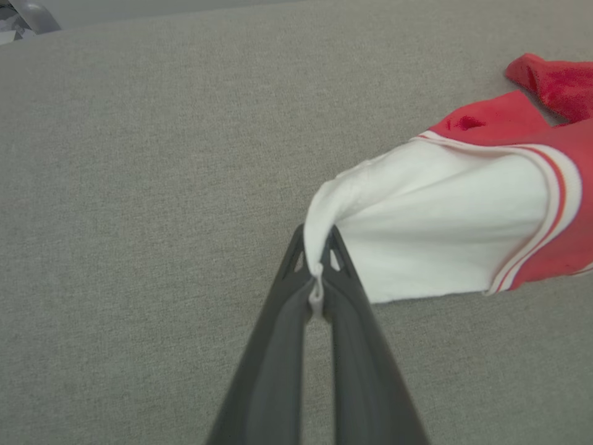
What is the distance between the camera and point column 10, row 196?
Answer: The z-distance from the camera to point column 10, row 196 is 9.4 inches.
Identify whichever of point column 55, row 109 and point column 579, row 48 lies farther from the camera.
Answer: Between point column 55, row 109 and point column 579, row 48, the one lying at greater depth is point column 579, row 48.
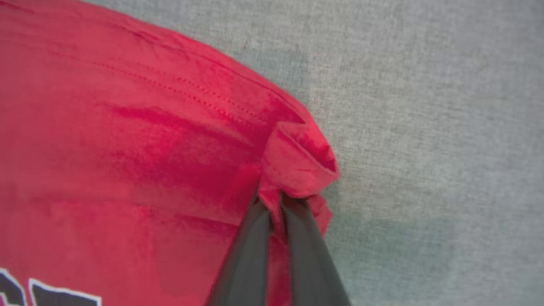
What is the distance between the camera and point column 399, row 17?
Answer: The z-distance from the camera to point column 399, row 17 is 2.8 inches.
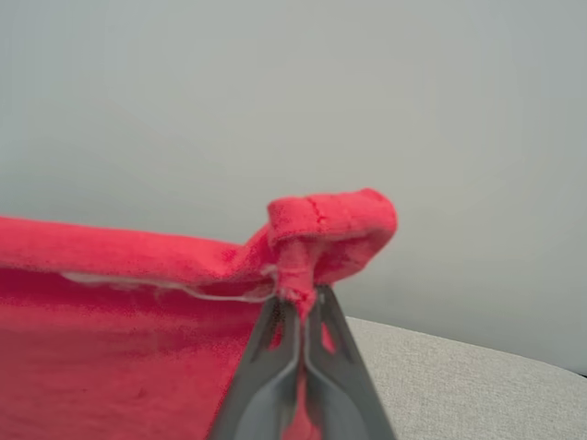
What is the distance between the camera and point column 495, row 325?
Answer: The z-distance from the camera to point column 495, row 325 is 25.1 inches.
